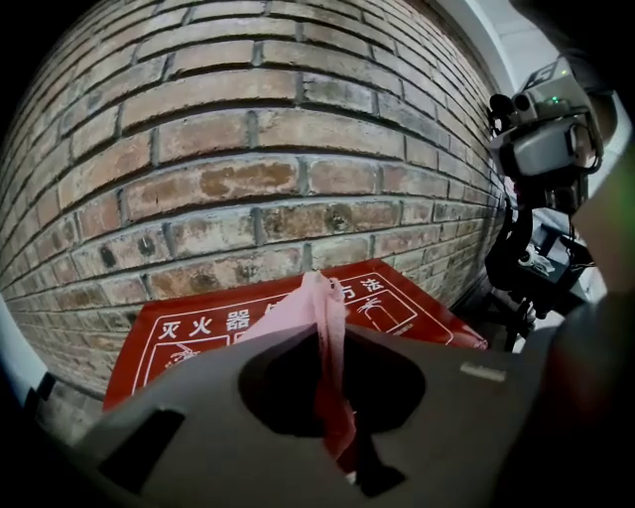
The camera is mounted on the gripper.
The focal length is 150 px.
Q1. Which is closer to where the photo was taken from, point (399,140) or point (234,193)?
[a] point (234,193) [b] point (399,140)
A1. a

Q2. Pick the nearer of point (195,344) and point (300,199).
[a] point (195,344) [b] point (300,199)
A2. a

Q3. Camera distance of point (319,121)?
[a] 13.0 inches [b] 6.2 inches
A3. b

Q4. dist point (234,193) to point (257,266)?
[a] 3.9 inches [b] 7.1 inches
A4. a

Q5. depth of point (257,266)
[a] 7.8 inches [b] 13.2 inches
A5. a

